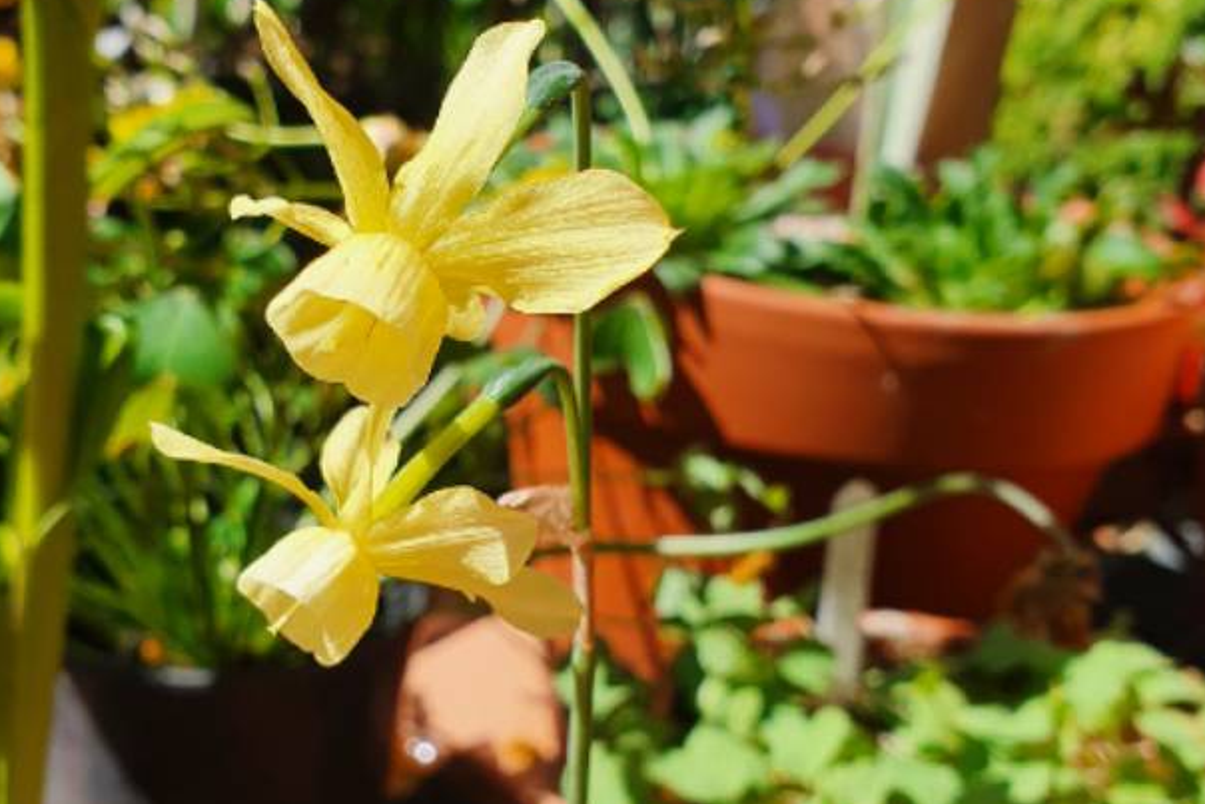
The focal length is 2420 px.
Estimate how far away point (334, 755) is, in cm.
76.8
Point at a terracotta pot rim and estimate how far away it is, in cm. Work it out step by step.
Position in the image: (960, 320)
Endpoints: (701, 288), (1184, 316)
Size in pixels = √((1184 - 701)² + (316 - 288)²) = 484 px
Real size ≈ 15.7 cm
Depth = focal length × real size / size in pixels = 2420 × 15.7 / 484 = 78.5 cm
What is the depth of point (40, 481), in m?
0.62
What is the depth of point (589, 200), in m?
0.45
